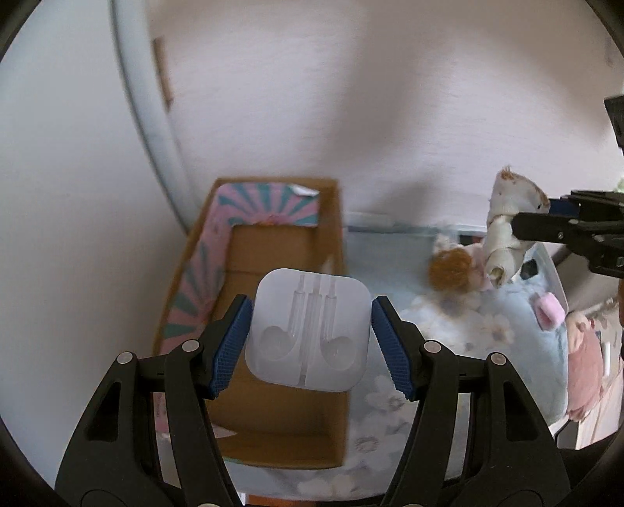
sensor-to-floral blue cloth seen at [481, 331] distance: 317 mm
the white plastic earphone case seen at [308, 330] range from camera: 108 mm
point [388, 412] camera range: 258 mm
estimated depth of point [424, 377]: 67 mm
viewer distance to the brown plush seen at [449, 269]: 331 mm
straight-line distance the floral blue cloth seen at [481, 331] to point [171, 161]: 544 mm
the open cardboard box seen at [269, 250] z distance from camera: 386 mm
true distance the open cardboard box seen at [269, 250] to the white plastic earphone case seen at [308, 330]: 288 mm
